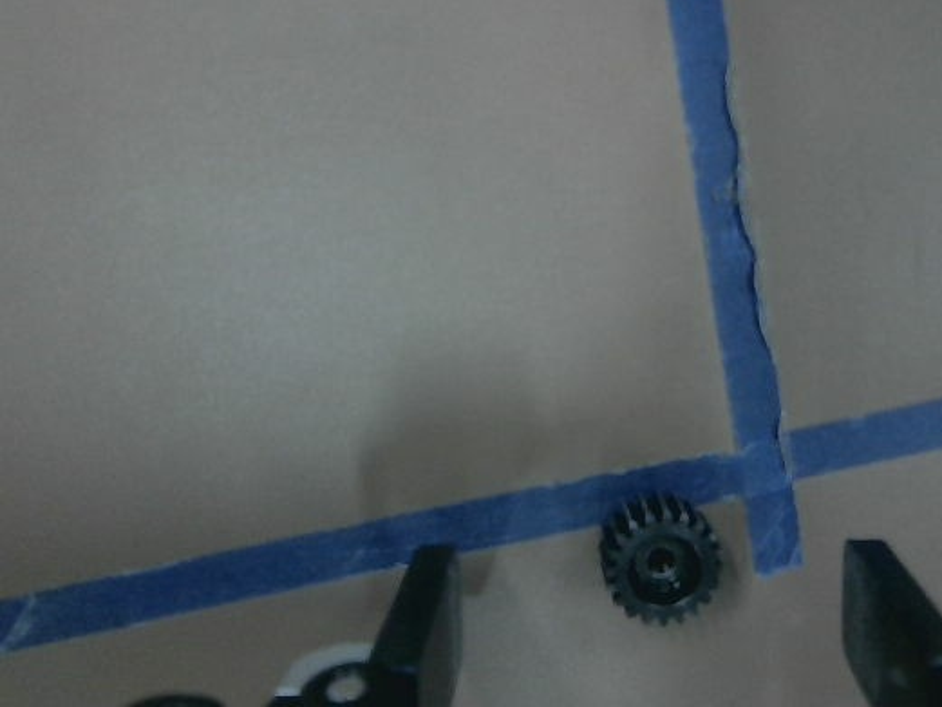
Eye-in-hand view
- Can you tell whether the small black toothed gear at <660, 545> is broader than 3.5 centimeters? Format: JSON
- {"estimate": false}
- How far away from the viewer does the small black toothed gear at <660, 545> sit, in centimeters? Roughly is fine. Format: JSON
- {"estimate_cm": 16}
